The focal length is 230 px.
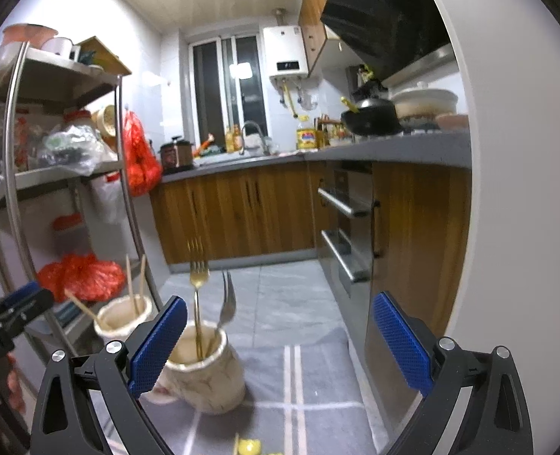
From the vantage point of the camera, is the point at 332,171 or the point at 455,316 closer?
the point at 455,316

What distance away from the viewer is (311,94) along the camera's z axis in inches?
73.82

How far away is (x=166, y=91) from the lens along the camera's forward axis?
5.595 ft

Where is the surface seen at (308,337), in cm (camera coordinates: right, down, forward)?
(13.4, 50.8, 99.4)

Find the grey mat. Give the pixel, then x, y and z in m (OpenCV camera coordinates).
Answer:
(319, 379), at (0.050, 0.196, 0.252)

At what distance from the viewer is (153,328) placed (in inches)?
3.12

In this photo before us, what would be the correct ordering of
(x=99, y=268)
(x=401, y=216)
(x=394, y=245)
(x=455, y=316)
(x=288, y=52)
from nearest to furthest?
(x=455, y=316) → (x=401, y=216) → (x=394, y=245) → (x=99, y=268) → (x=288, y=52)

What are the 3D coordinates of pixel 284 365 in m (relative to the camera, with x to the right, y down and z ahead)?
(0.006, 0.190, 0.281)

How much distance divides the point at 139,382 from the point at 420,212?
0.411 metres

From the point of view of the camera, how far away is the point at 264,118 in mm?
2080

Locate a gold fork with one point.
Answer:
[197,303]

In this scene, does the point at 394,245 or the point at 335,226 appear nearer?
the point at 394,245

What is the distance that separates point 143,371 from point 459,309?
0.199 metres

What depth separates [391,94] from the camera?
1.193 m

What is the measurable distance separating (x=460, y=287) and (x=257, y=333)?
1.065 m

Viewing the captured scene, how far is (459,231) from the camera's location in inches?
9.54

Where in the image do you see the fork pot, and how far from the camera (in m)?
(204,379), 0.188 m

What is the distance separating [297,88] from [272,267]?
1.584 m

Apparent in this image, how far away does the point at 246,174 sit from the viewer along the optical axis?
1559 millimetres

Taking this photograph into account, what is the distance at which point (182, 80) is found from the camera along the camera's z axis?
1.761 m

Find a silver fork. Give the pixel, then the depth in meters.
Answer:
[225, 303], 0.243 meters
